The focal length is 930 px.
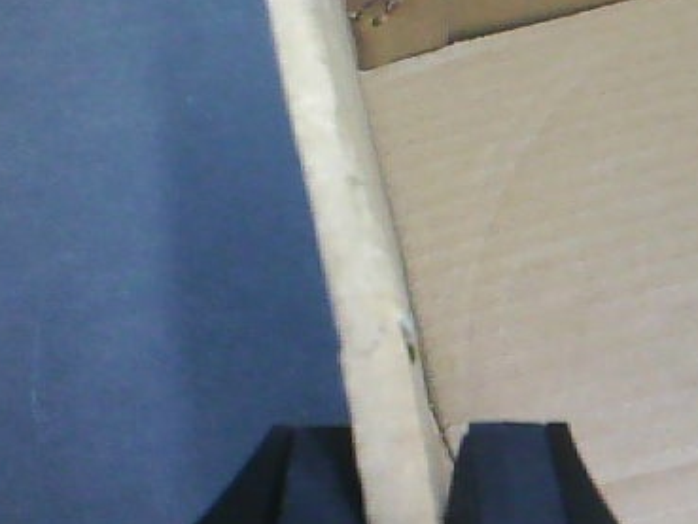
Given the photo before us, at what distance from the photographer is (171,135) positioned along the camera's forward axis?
52.2 centimetres

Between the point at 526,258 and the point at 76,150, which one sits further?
the point at 76,150

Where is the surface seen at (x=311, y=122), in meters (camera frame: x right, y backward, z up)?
(-0.004, -0.109, 0.016)

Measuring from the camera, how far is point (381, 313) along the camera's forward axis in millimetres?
100

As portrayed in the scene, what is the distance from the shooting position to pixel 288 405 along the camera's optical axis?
0.396m

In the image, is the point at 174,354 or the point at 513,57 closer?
the point at 513,57

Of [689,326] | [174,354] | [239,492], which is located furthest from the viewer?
[174,354]

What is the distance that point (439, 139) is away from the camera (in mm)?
319

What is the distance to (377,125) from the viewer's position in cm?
33.4

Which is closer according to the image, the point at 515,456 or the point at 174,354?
the point at 515,456

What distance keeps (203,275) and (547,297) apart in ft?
0.749

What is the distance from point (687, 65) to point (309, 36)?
23.9cm

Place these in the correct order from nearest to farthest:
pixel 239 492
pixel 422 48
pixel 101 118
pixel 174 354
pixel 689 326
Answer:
1. pixel 239 492
2. pixel 689 326
3. pixel 422 48
4. pixel 174 354
5. pixel 101 118

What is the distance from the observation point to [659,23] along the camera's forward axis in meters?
0.324

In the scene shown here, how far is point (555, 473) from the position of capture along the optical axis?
96mm

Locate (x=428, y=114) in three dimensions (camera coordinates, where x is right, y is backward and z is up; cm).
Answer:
(2.8, -32.5, 5.2)

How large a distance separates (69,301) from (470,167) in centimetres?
27.0

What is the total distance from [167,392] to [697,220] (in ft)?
0.895

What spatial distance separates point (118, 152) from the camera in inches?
21.11

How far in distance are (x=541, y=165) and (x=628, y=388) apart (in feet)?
0.258

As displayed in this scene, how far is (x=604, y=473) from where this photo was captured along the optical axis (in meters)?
0.267

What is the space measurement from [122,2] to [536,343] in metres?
0.410

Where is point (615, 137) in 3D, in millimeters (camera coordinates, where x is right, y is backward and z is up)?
(89, -308, 42)
